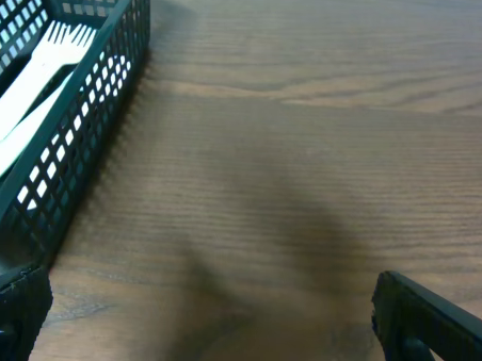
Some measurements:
> How much farther forward along the gripper's axis is the white handle seen at column 0, row 120 than the fingertips?
(A) 10.6 in
(B) 7.5 in
(B) 7.5 in
> Should you shift left or right to be lined up with the white handle seen at column 0, row 120?
(A) left
(B) right
(A) left
